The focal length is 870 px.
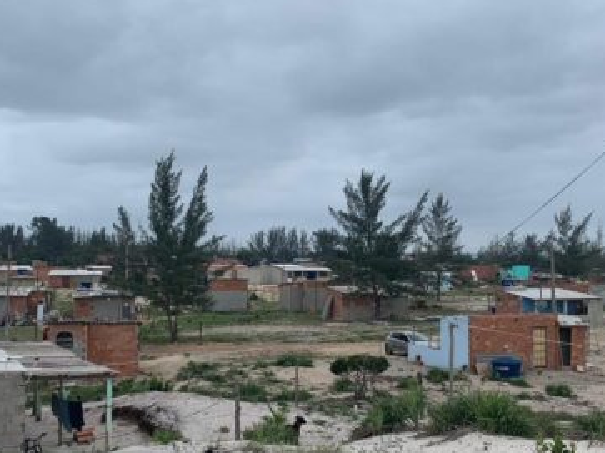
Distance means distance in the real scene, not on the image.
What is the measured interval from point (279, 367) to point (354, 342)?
11.5 meters

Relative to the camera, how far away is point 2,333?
140 feet

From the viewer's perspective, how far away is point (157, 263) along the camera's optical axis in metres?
45.6

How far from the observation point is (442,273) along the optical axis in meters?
72.9

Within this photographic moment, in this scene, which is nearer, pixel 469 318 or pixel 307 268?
pixel 469 318

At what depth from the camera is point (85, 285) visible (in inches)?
2650

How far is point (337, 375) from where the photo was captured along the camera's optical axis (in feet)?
91.4

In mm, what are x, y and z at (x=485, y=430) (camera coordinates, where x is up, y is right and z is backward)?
(-2731, 2446, -11623)

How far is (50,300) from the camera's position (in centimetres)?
5335

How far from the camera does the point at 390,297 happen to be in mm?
56743

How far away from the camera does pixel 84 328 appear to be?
30982 mm

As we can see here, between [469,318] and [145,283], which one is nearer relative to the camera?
[469,318]

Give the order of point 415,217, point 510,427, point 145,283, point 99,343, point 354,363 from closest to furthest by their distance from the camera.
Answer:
point 510,427 < point 354,363 < point 99,343 < point 145,283 < point 415,217

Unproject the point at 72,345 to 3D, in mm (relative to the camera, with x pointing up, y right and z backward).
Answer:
(-4287, -8274, -30659)

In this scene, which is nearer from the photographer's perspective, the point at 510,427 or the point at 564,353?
the point at 510,427

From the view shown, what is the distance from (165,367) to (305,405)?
12.4m

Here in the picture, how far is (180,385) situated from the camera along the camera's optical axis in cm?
2741

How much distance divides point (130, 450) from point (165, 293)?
1280 inches

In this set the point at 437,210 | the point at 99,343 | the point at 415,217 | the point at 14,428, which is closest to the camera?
the point at 14,428

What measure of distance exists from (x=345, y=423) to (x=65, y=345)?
15390 millimetres

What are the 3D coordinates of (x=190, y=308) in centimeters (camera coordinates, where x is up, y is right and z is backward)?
(-481, -651, -5007)

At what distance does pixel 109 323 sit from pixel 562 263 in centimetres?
5615

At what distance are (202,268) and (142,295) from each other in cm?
360
